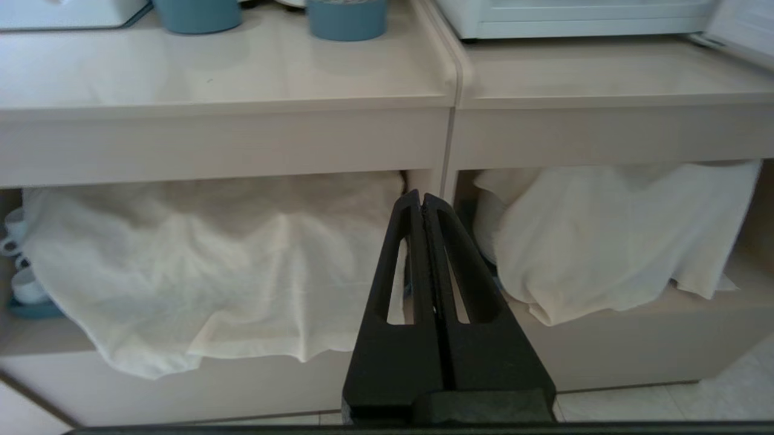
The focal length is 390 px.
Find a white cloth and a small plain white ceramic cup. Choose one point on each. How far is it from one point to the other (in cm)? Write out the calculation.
White cloth: at (611, 228), depth ≈ 73.8 cm
Small plain white ceramic cup: at (31, 295), depth ≈ 74.7 cm
Offset across the image ≈ 111.9 cm
Depth offset = 74.7 - 73.8 = 0.9 cm
Straight-line distance = √(offset across the image² + depth offset²) = √(111.9² + 0.9²) = 111.9 cm
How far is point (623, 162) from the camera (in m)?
0.528
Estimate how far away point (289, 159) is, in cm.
47.8
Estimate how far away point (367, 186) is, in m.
0.757
